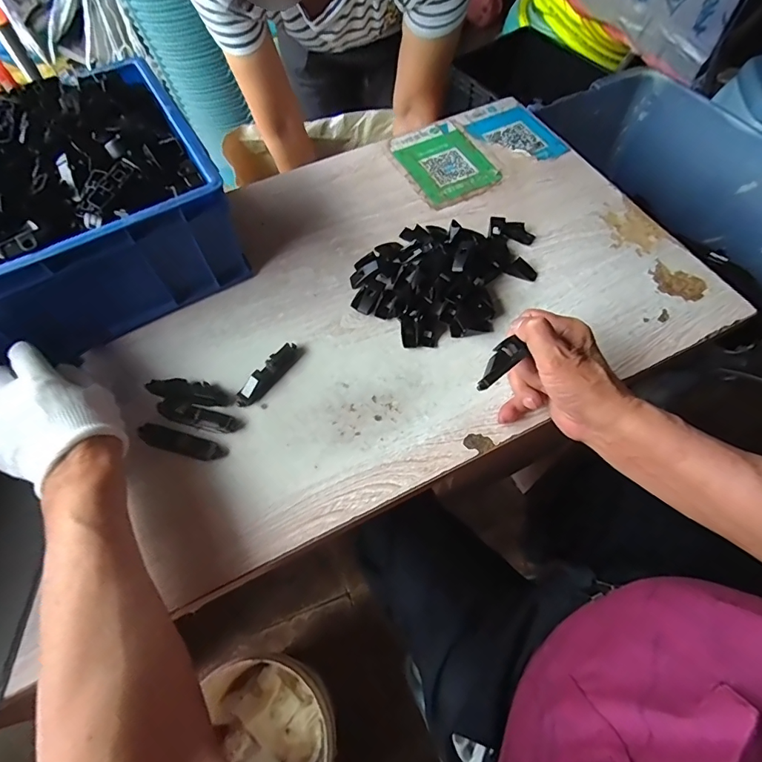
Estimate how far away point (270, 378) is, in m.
0.443
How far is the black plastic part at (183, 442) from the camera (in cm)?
42.0
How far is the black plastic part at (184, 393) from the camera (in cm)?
44.5
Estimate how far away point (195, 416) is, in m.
0.428
